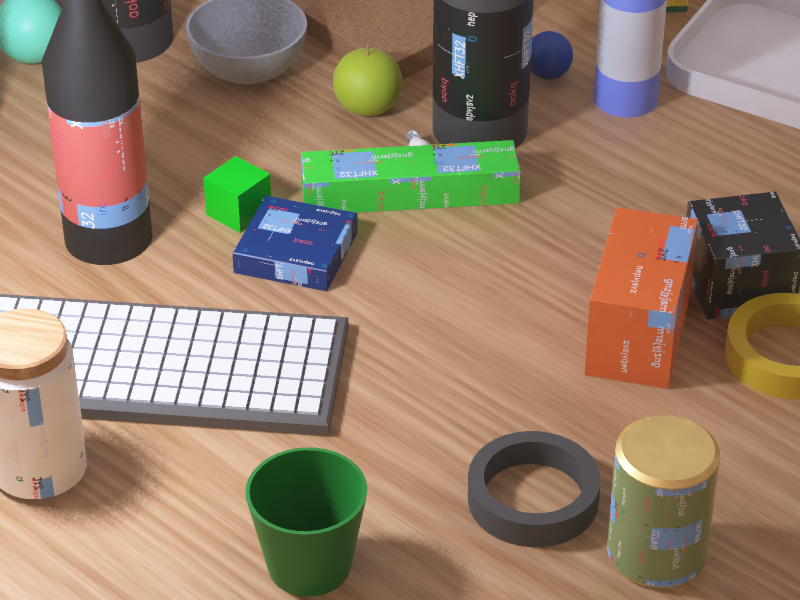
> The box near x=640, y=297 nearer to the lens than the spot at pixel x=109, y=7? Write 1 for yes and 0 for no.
1
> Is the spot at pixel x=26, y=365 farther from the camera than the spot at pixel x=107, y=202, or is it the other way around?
The spot at pixel x=107, y=202
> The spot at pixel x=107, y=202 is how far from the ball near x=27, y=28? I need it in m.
Roughly 0.30 metres
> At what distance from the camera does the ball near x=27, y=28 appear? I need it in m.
Roughly 2.10 metres
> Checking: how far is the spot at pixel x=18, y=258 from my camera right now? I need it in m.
Roughly 1.92 metres
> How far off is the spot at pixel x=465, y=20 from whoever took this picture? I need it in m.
Roughly 1.94 metres
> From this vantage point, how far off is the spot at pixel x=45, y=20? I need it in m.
Roughly 2.10 metres
